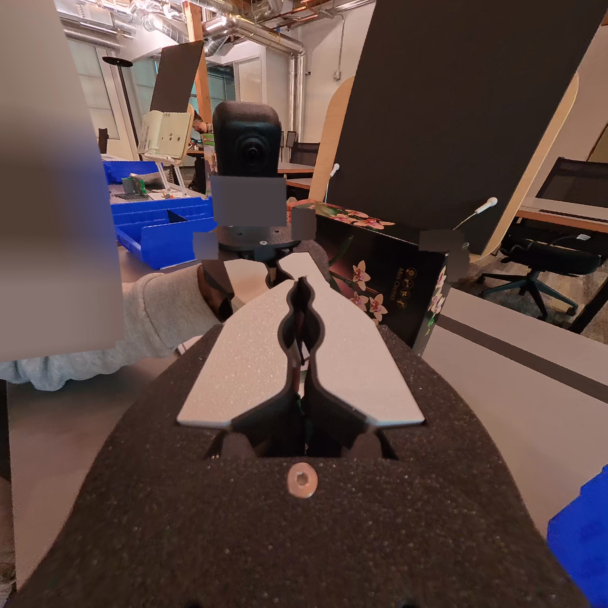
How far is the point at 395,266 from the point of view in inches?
11.77

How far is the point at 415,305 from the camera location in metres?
0.297

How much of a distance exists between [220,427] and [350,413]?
0.107 ft

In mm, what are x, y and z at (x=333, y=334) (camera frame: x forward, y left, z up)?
(90, -11, -11)

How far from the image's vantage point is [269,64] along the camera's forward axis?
4.931m

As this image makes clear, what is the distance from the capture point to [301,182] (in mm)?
2258

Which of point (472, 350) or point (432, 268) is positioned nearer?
point (432, 268)

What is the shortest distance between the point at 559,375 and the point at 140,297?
0.585 metres

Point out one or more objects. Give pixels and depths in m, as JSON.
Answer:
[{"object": "stand", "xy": [182, 151], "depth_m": 1.027}]

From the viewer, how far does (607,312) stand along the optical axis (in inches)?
79.10

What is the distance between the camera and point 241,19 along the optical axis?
3.879m

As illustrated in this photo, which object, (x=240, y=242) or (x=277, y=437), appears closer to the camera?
(x=240, y=242)

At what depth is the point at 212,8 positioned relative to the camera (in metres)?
3.855

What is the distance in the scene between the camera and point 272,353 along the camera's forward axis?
8.3 cm

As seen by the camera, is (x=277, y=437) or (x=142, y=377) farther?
(x=142, y=377)

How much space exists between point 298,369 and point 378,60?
0.497 metres

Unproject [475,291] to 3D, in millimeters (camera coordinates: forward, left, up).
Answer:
(2116, -1422, 104)

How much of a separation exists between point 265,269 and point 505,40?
0.401m
